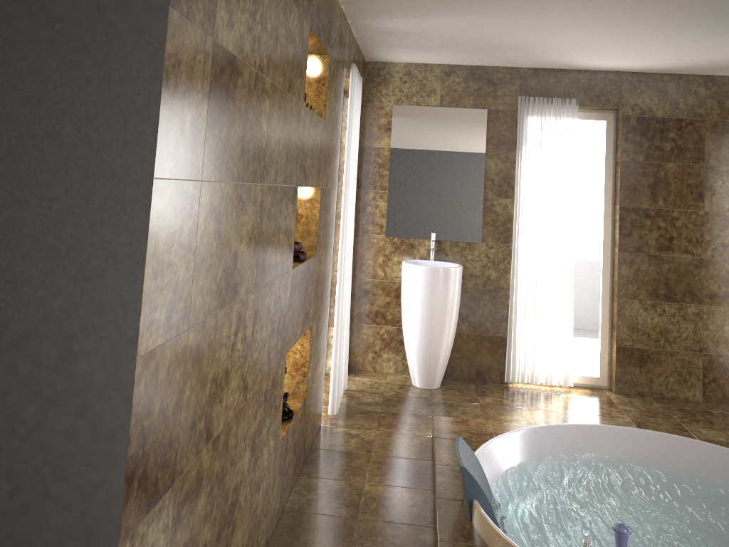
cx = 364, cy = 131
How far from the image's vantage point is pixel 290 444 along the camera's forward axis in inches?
110

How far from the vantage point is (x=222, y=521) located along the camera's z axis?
1.84m

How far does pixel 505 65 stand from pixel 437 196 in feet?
3.92

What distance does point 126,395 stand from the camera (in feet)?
3.98

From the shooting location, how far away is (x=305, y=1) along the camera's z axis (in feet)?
8.64

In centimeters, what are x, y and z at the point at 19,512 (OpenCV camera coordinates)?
(-68, 75, 121)

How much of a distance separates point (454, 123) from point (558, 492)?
2.77m

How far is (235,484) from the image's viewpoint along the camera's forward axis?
1954 mm

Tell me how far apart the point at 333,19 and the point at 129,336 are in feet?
7.90

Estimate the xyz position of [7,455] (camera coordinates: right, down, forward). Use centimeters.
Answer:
(-71, 64, 123)

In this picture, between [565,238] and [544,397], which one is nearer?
[544,397]

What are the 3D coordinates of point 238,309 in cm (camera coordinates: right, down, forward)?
(-39, 54, 188)

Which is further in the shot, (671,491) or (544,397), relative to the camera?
(544,397)

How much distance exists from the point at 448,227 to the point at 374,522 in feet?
8.28

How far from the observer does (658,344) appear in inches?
185

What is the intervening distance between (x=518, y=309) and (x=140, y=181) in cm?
411

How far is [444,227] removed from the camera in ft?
16.2

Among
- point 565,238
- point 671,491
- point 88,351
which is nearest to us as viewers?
point 88,351

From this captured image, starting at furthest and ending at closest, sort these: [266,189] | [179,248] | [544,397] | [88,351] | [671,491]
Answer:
[544,397] > [671,491] > [266,189] > [179,248] > [88,351]

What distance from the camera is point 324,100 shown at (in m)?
3.31

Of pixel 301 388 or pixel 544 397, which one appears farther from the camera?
pixel 544 397

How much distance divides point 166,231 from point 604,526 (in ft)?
7.89

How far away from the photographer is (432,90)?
5.06 meters
